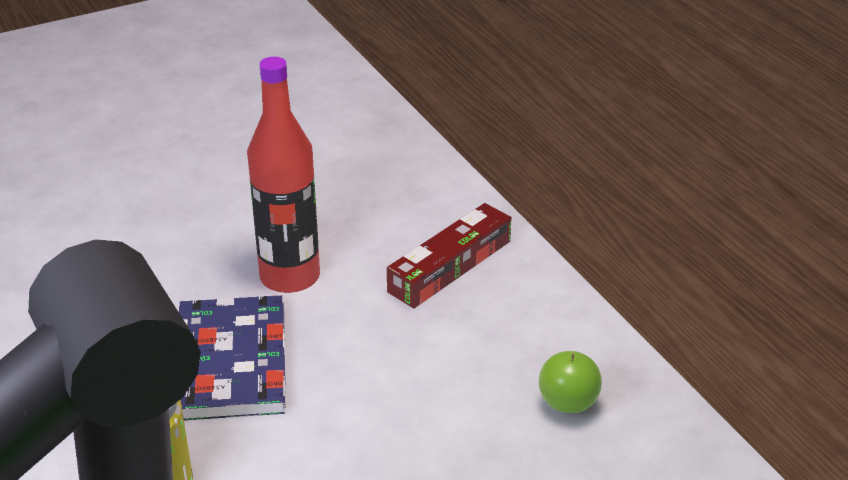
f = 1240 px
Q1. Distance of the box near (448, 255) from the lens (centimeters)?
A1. 152 centimetres

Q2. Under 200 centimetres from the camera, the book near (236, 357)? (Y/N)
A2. Y

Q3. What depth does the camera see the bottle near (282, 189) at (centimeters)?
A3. 143 centimetres

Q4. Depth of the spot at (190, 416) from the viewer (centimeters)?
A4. 136 centimetres

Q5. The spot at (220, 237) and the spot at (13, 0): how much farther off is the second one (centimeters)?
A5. 232 centimetres

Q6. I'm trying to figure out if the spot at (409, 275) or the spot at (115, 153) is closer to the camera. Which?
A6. the spot at (409, 275)

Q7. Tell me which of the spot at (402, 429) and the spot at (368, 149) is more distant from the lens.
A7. the spot at (368, 149)

